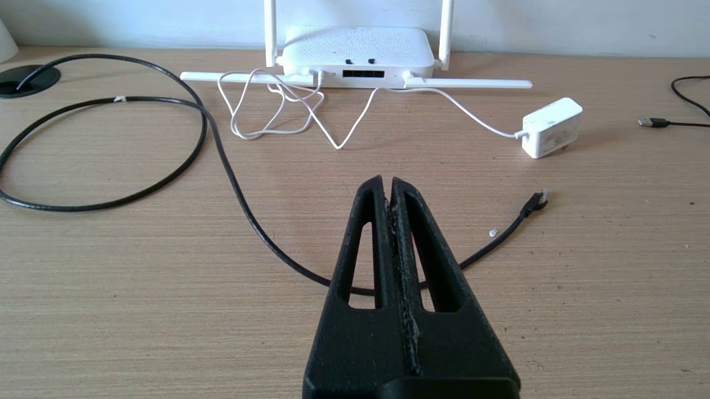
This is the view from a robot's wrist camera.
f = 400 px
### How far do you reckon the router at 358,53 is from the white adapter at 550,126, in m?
About 0.263 meters apart.

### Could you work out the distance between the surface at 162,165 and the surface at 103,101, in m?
That's roughly 0.158 meters.

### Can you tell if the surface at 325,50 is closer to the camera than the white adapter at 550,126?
No

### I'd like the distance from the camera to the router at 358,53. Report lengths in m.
I'd say 0.533 meters.

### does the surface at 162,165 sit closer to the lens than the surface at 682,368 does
No

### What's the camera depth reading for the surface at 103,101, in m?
0.480 meters.

